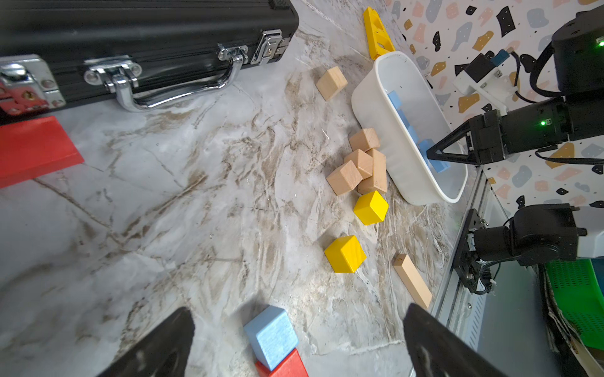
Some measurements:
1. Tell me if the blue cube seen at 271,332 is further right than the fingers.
no
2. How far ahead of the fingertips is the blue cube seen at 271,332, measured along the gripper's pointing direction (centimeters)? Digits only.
4.2
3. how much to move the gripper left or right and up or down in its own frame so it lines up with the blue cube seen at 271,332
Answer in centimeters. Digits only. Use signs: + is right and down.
[-2.2, 7.8]
